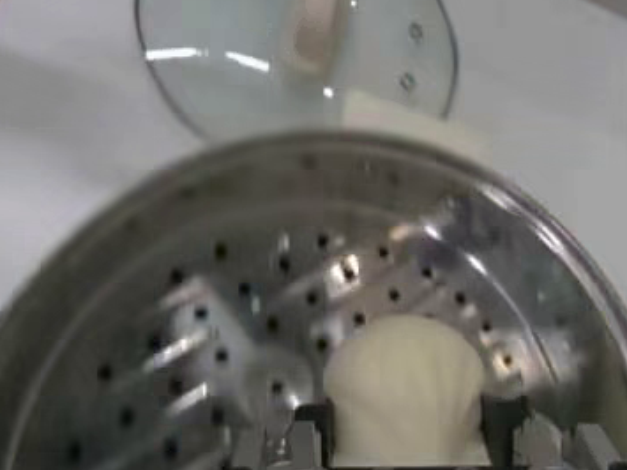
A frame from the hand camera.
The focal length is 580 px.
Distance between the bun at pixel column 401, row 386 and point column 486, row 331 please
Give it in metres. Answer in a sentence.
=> The real-world distance between the bun at pixel column 401, row 386 and point column 486, row 331 is approximately 0.110 m.
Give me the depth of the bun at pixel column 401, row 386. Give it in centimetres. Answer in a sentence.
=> The bun at pixel column 401, row 386 lies at roughly 22.7 cm from the camera.
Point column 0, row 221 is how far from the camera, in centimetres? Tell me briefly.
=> Point column 0, row 221 sits 43.6 cm from the camera.
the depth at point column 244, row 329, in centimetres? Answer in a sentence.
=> From where the picture was taken, point column 244, row 329 is about 29.6 cm away.
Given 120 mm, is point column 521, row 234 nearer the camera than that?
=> nope
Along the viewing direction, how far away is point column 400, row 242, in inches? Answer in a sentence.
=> The camera sees point column 400, row 242 at a depth of 12.9 in.
